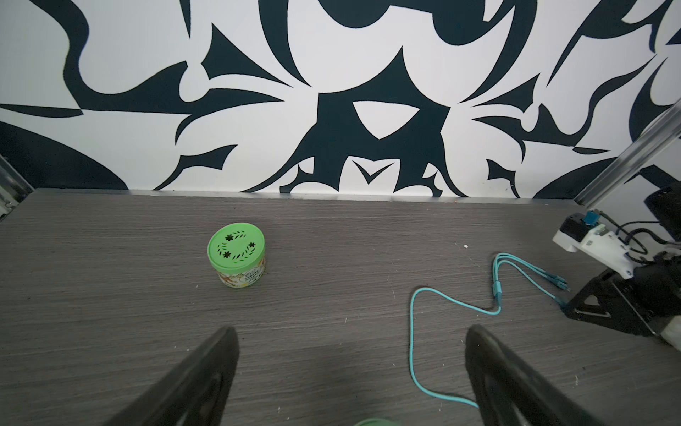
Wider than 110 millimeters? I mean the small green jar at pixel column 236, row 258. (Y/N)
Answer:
N
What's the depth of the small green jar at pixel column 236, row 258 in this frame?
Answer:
29.7 centimeters or so.
